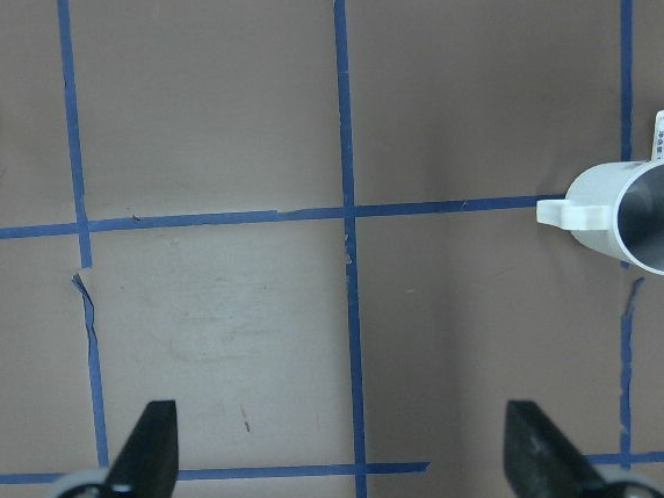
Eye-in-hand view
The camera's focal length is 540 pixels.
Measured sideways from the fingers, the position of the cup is 8 in right.
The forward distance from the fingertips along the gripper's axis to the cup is 9 in.
